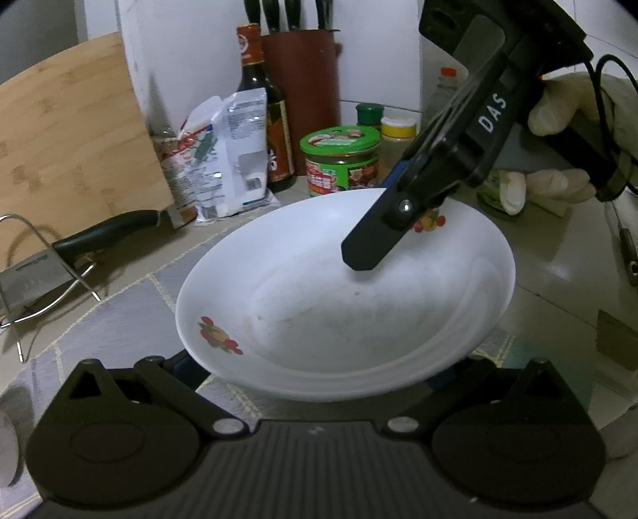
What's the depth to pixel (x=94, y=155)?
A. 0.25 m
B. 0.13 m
A
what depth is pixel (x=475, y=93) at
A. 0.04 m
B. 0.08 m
B
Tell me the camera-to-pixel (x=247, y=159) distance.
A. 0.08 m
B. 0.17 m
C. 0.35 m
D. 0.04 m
C
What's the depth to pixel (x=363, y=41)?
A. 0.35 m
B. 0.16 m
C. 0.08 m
A
